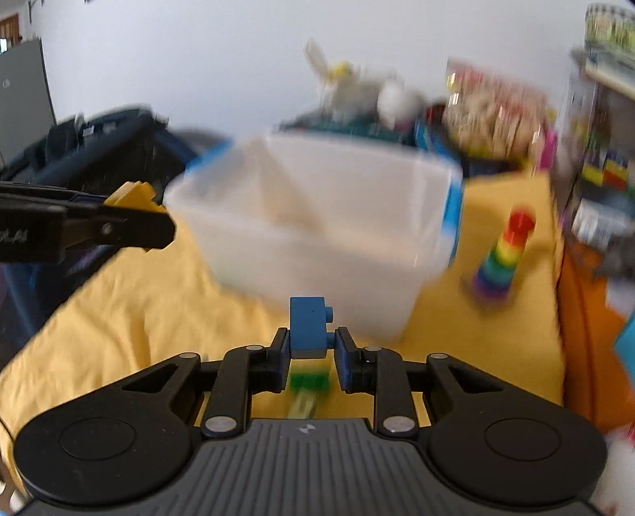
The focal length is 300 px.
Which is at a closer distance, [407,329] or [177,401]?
[177,401]

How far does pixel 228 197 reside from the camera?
1.181 feet

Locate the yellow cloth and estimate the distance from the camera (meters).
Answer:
[132, 317], 0.310 meters

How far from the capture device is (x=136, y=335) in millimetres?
290

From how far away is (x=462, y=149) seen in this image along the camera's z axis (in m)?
0.468

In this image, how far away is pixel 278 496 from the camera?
3.6 cm

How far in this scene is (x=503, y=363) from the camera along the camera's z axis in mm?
258

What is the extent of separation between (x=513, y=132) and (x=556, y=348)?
35.3cm

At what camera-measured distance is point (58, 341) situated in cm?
27.6

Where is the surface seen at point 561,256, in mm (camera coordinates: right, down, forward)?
(356, -5, 335)

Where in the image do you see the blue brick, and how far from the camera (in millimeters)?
(309,327), 131 millimeters

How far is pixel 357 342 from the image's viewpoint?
0.956 ft

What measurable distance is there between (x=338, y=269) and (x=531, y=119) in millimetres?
456

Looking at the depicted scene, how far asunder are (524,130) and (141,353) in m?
0.639

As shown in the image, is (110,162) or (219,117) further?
(219,117)

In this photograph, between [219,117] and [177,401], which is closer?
[177,401]

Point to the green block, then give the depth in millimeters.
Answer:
(309, 382), 248 millimeters

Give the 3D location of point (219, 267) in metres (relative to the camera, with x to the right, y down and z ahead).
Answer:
(-0.109, 0.011, 0.326)

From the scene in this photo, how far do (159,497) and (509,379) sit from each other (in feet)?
1.028

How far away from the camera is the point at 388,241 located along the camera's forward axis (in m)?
0.385
